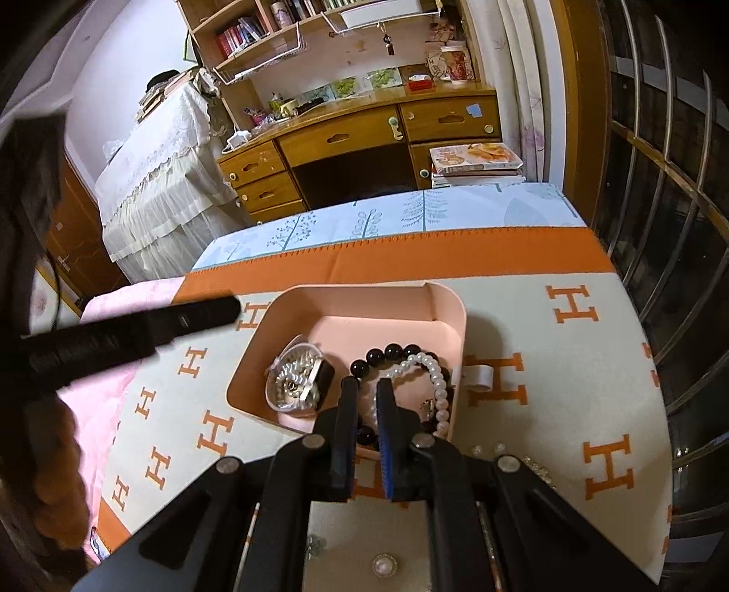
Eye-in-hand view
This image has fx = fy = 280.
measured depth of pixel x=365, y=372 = 0.22 m.
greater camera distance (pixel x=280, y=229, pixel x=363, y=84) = Pixel x=363, y=84.
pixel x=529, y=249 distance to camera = 0.26 m.
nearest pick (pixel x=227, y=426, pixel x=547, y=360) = Pixel x=547, y=360.
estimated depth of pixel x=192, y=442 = 0.23 m.
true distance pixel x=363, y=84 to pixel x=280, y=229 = 1.21 m.
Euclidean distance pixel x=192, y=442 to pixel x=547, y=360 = 0.35 m.
